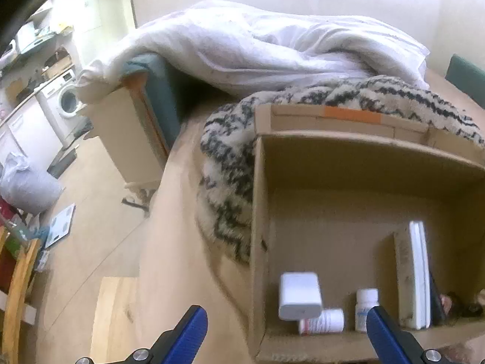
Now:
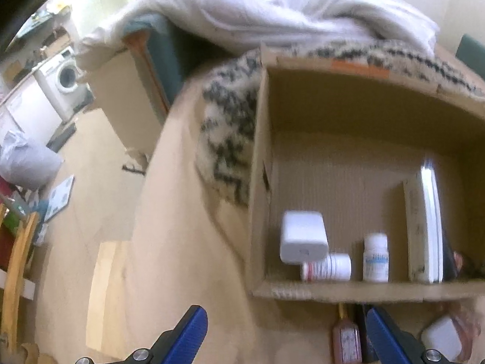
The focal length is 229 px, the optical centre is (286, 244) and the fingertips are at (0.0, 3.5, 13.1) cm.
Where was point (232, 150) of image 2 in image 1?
[232, 211]
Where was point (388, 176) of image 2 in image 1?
[379, 228]
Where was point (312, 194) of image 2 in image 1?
[307, 252]
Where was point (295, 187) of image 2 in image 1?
[291, 246]
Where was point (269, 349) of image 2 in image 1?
out of view
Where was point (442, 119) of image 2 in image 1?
[430, 171]
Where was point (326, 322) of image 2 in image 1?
out of view
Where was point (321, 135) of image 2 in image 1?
[314, 191]
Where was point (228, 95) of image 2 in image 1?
[225, 151]
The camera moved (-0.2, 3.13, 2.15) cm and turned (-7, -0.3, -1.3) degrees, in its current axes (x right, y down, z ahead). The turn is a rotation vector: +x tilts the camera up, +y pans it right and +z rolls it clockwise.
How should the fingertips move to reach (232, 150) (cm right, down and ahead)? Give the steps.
Same point in image 1: (232, 211)
Lens distortion: too large to triangulate
Depth ≈ 23.0 cm
Right of the camera ≈ -5.9 cm
Down from the camera ≈ -10.3 cm
Offset = (right, down, depth) − fingertips = (-5.9, -10.3, 23.0) − (0.0, 3.5, 13.1) = (-5.9, -13.8, 9.9) cm
Is that point where the fingertips would close? no
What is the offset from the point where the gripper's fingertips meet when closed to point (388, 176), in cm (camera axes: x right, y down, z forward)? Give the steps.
Same point in image 1: (379, 228)
Lens distortion: too large to triangulate
Depth ≈ 24.9 cm
Right of the camera ≈ 12.3 cm
Down from the camera ≈ -8.2 cm
Offset = (right, down, depth) − fingertips = (12.3, -8.2, 24.9) − (0.0, 3.5, 13.1) = (12.3, -11.7, 11.8) cm
Is that point where the fingertips would close? no
